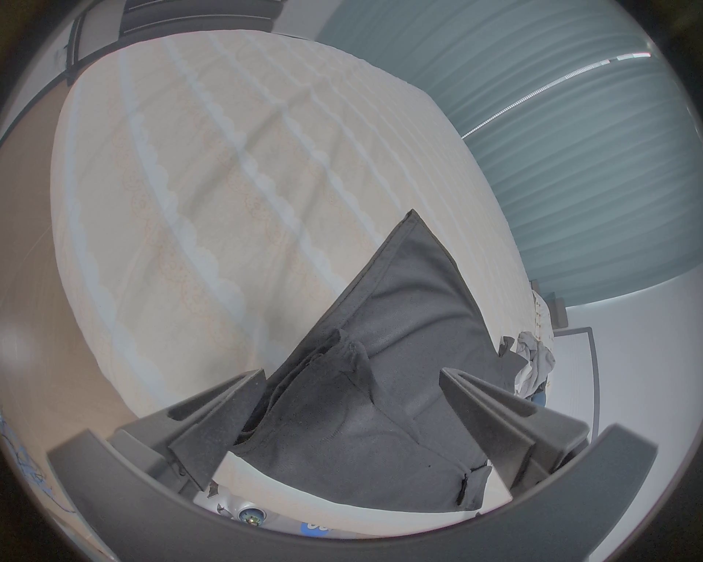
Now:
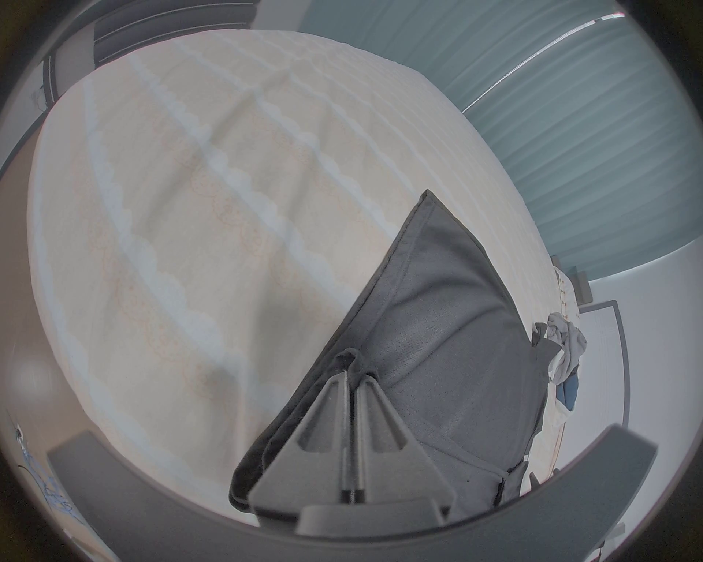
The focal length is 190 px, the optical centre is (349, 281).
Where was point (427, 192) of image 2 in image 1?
[412, 211]
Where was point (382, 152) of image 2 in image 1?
[379, 173]
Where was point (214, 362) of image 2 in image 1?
[235, 320]
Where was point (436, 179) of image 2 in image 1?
[423, 200]
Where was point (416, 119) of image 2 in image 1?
[414, 144]
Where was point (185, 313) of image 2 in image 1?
[216, 280]
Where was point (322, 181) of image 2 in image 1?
[329, 194]
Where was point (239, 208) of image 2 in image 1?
[265, 207]
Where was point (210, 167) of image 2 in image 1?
[244, 170]
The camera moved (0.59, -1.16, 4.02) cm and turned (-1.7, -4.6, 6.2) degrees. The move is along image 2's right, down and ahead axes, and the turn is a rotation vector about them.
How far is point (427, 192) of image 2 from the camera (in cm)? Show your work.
Same point in image 1: (412, 211)
Lens distortion: too large to triangulate
Estimated depth ~ 19.5 cm
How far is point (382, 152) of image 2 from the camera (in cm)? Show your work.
Same point in image 1: (379, 173)
Lens distortion: too large to triangulate
Estimated depth ~ 18.9 cm
